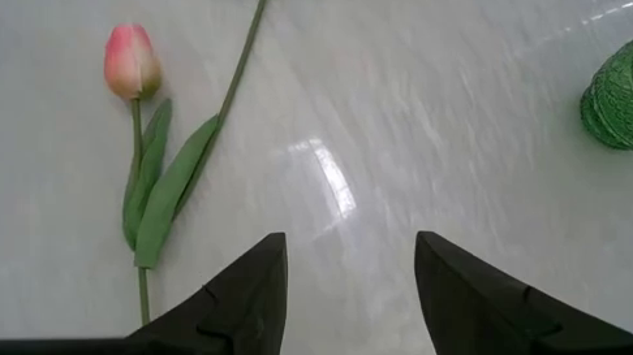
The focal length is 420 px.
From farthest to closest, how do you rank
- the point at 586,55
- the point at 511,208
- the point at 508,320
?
the point at 586,55
the point at 511,208
the point at 508,320

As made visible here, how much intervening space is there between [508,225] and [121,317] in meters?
0.243

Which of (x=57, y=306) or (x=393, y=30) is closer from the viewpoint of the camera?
(x=57, y=306)

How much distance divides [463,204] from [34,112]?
0.282 metres

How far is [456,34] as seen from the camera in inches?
12.14

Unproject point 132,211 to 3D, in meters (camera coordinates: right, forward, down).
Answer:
(-0.107, 0.242, 0.020)

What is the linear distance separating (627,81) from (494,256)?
13.3 cm

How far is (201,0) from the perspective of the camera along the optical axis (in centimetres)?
29.7

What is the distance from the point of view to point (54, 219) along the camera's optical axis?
249 millimetres

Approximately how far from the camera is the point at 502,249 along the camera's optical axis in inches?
10.58

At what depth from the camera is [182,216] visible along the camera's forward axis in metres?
0.256

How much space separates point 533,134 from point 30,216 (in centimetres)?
32.9

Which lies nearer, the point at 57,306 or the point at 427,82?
the point at 57,306

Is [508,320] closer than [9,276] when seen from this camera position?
Yes

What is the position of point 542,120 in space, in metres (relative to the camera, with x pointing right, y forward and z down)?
(0.157, 0.296, -0.040)

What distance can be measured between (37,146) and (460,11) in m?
0.305

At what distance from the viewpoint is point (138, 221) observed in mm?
242

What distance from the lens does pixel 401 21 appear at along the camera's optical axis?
12.09 inches

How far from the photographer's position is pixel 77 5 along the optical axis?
287 mm

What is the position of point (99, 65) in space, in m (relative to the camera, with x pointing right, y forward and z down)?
(-0.144, 0.277, -0.074)

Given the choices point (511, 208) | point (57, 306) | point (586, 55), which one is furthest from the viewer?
point (586, 55)

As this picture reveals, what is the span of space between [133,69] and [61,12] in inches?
3.61

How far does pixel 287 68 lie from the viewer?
28.9cm
